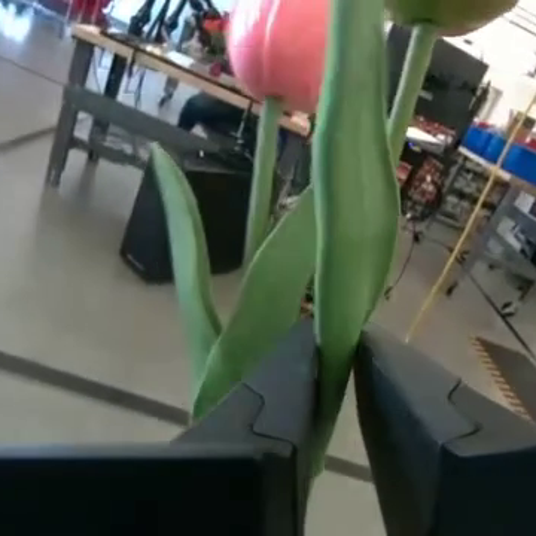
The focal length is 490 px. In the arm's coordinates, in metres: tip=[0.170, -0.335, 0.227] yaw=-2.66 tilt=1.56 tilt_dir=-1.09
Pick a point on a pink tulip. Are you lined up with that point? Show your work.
Pink tulip: at (349, 224)
Spot straight below the gripper: (344, 345)
Gap right in the image ~ -0.013 m
Gap up in the image ~ -0.006 m, after correcting for the viewing angle (in raw pixels, the point is above the landing spot)
Image right, in the arm's axes = (cos(yaw), sin(yaw)) = (cos(-2.66), sin(-2.66)) = (-0.886, -0.463)
Image up, in the arm's axes = (-sin(yaw), cos(yaw)) = (0.463, -0.886)
Move = gap right * image right + gap up * image up = -0.013 * (-0.886, -0.463) + (-0.006) * (0.463, -0.886) = (0.009, 0.011) m
New position = tip + move = (0.170, -0.335) + (0.009, 0.011) = (0.179, -0.324) m
Distance to move = sqrt(0.009**2 + 0.011**2) = 0.014 m
Lined up (within 0.02 m)? 0.014 < 0.02, so yes
